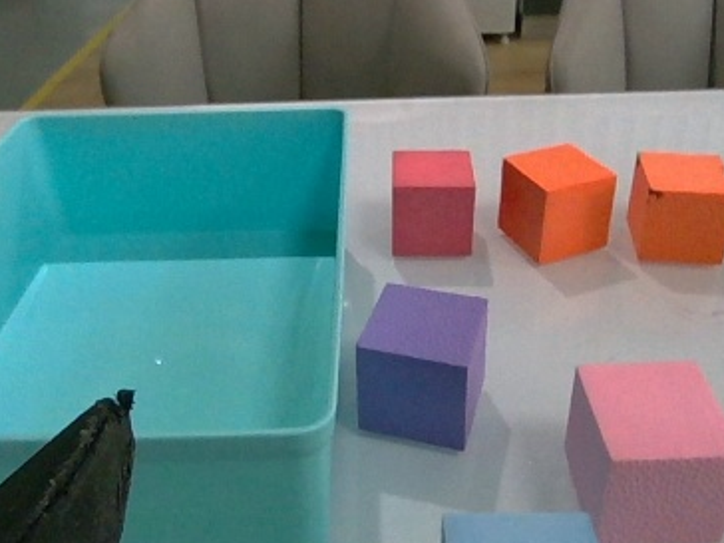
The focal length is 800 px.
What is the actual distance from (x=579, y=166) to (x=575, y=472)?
0.248 meters

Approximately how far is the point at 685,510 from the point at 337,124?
0.340 meters

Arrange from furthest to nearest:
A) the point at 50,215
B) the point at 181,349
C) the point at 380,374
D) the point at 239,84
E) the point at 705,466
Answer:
1. the point at 239,84
2. the point at 50,215
3. the point at 181,349
4. the point at 380,374
5. the point at 705,466

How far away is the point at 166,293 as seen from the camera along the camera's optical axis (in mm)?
564

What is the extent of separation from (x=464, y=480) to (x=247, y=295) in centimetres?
21.3

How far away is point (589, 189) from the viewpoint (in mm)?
559

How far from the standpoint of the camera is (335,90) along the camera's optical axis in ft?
3.420

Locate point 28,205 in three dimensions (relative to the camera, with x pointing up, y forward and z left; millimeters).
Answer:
(48, 569, 240)

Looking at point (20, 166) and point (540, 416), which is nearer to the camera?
point (540, 416)

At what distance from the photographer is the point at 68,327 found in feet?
1.753

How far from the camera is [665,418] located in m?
0.361

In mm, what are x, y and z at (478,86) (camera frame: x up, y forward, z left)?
(219, 929, -138)

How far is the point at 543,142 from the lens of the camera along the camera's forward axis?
76.4 cm

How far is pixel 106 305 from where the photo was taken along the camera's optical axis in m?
0.555

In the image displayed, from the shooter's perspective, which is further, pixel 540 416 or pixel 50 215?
pixel 50 215

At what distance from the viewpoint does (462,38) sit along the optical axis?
36.65 inches

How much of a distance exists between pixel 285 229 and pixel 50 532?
0.541 meters
